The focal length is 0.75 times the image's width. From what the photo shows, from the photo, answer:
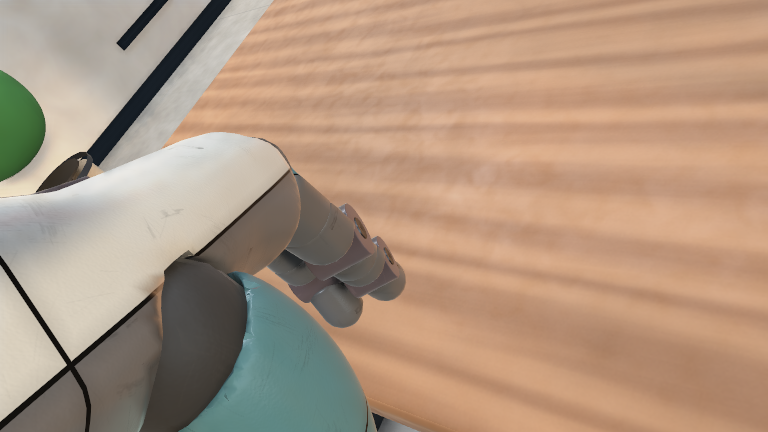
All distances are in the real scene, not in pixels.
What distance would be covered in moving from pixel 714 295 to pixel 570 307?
95 mm

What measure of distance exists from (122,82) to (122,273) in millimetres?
3816

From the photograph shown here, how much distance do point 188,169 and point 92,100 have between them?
12.158 feet

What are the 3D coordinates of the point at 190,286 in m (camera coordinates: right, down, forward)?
(-0.032, 0.012, 0.094)

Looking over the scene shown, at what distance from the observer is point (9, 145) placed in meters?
2.313

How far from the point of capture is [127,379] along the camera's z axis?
78mm

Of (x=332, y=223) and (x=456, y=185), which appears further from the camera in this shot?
(x=456, y=185)

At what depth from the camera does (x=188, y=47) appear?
12.372 feet

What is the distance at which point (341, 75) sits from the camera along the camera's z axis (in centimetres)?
84.8

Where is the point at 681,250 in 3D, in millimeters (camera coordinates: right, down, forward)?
(214, 25, 414)

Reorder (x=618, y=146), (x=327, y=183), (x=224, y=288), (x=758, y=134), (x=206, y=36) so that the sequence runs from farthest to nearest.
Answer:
(x=206, y=36) → (x=327, y=183) → (x=618, y=146) → (x=758, y=134) → (x=224, y=288)

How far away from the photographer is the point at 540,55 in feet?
2.071

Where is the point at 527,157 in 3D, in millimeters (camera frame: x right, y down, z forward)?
(137, -56, 550)

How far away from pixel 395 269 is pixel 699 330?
24.8 cm

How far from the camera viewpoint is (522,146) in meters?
0.562

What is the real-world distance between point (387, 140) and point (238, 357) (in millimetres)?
606

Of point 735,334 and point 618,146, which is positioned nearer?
point 735,334

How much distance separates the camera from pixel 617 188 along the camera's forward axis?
47.5 cm

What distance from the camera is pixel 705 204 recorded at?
1.397ft

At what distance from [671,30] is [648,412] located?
0.369 meters

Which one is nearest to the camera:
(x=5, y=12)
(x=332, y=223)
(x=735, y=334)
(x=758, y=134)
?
(x=332, y=223)

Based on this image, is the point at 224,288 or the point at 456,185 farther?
the point at 456,185

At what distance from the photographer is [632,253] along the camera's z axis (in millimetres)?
433
